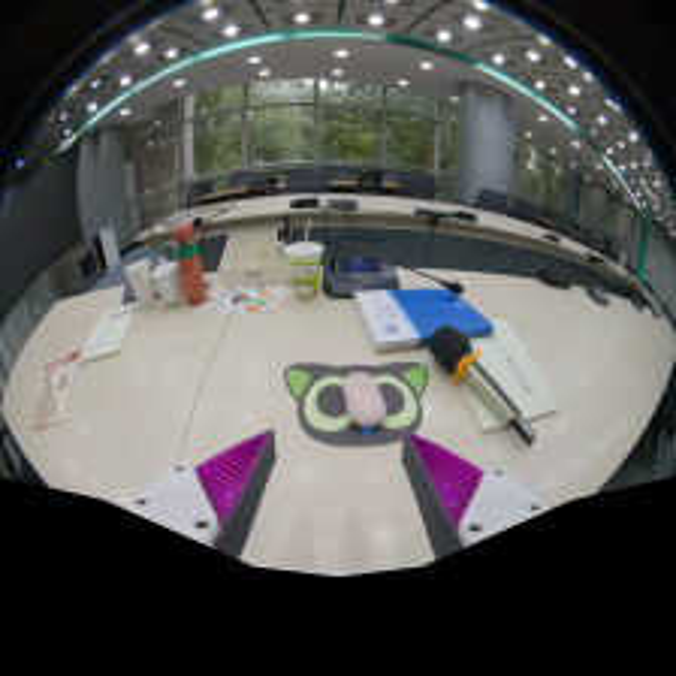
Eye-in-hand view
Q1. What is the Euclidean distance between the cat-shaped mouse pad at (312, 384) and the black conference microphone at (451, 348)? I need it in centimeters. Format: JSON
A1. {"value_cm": 24.7}

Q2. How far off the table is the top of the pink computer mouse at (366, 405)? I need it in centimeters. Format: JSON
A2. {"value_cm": 3.6}

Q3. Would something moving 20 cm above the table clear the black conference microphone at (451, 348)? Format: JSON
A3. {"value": true}

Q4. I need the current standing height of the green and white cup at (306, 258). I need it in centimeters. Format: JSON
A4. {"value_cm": 13.5}

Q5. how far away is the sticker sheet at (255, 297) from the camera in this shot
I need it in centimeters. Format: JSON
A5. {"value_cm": 67.4}

